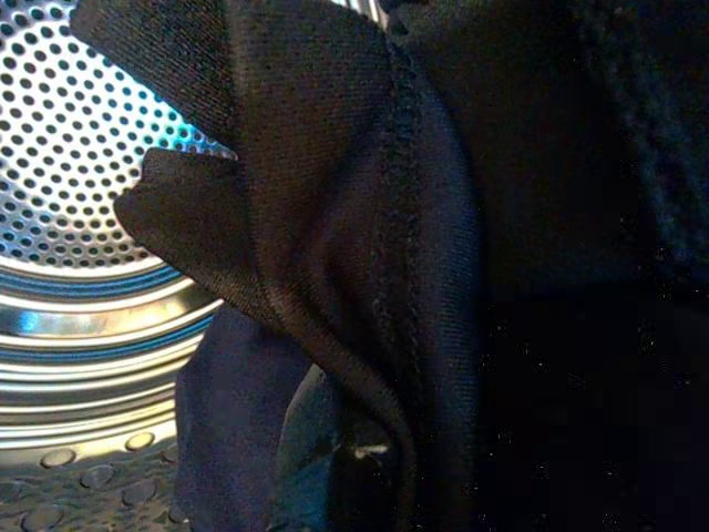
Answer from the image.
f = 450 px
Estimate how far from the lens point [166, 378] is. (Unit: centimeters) 43.6
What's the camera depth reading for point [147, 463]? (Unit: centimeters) 39.7
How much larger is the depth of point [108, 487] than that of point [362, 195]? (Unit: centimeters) 30.9
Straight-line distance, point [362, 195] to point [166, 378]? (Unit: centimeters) 43.7
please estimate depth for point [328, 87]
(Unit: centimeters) 5.9
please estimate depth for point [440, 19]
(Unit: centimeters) 6.6
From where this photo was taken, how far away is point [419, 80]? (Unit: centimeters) 6.3
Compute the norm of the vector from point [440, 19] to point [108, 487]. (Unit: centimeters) 43.5
